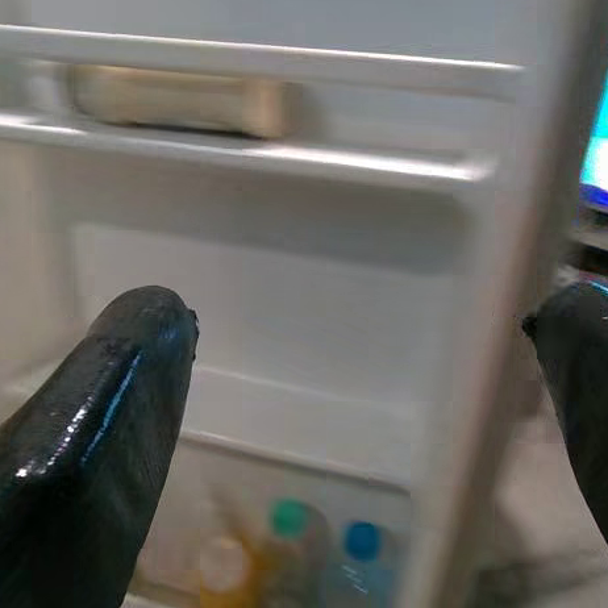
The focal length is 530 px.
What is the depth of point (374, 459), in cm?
35.2
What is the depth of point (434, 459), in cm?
32.4
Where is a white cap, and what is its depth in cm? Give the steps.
Position in the image: (223, 562)
Endpoints: (199, 565), (249, 565)
Apparent size = 249 - 199 = 50 px
Physical size ≈ 4.0 cm
Depth = focal length * physical size / apparent size = 530 * 4.0 / 50 = 42.4 cm
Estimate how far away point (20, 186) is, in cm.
37.9
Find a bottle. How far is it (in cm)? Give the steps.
Position in the image: (359, 575)
Endpoints: (333, 566), (386, 566)
Apparent size = 386 - 333 = 53 px
Physical size ≈ 4.3 cm
Depth = focal length * physical size / apparent size = 530 * 4.3 / 53 = 43.0 cm
